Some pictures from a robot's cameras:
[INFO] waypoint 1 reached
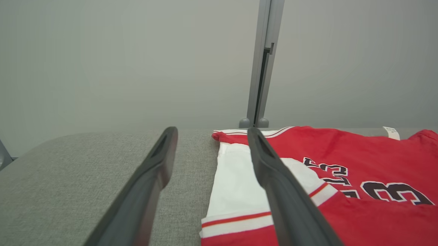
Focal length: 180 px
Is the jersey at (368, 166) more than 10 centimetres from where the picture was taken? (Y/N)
Y
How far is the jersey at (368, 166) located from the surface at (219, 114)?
~47.2 centimetres
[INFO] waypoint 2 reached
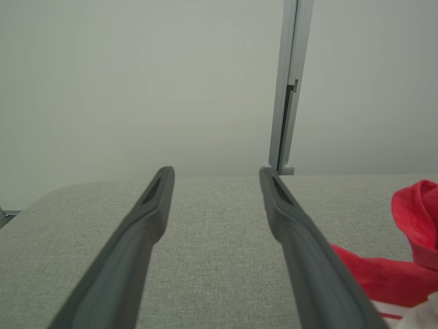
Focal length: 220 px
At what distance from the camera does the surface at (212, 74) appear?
~59.2 centimetres
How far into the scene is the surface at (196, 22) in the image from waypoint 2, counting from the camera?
~53.4 centimetres
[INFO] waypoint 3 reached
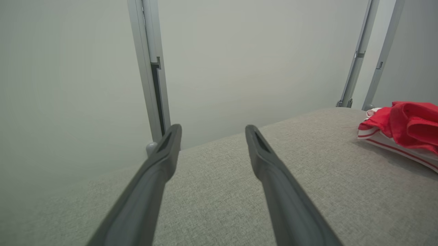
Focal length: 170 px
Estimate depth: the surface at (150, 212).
~6.0 centimetres
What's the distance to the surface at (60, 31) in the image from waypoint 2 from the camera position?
~55.1 centimetres
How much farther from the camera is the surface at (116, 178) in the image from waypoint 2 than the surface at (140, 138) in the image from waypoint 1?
40.0 centimetres
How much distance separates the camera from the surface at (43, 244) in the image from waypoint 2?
~29.7 centimetres
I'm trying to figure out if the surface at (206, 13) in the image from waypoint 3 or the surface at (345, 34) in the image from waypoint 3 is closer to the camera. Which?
The surface at (206, 13) in the image from waypoint 3
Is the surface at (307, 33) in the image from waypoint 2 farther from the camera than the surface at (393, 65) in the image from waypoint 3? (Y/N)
N
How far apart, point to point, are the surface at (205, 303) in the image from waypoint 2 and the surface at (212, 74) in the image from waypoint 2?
~53.4 centimetres
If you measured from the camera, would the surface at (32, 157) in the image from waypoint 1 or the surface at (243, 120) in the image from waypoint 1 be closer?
The surface at (32, 157) in the image from waypoint 1
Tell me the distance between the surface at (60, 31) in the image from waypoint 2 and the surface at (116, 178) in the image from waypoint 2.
~44.7 centimetres
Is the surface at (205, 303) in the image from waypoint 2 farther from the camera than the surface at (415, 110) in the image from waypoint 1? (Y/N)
N
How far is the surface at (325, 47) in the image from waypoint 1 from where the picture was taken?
~56.3 centimetres
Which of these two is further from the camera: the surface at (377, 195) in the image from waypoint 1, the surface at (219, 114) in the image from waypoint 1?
The surface at (219, 114) in the image from waypoint 1
